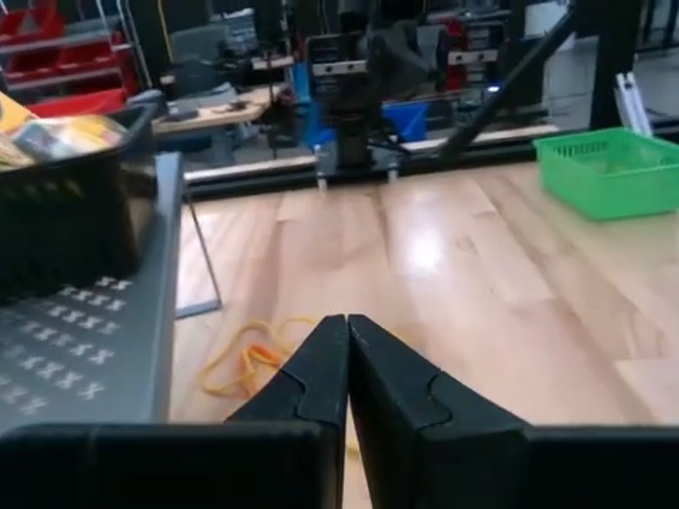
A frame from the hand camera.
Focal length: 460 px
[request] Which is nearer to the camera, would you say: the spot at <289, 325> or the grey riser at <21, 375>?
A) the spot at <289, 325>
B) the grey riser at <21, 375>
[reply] B)
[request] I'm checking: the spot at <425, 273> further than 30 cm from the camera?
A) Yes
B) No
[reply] A)
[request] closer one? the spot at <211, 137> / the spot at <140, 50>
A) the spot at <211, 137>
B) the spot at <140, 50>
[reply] A)
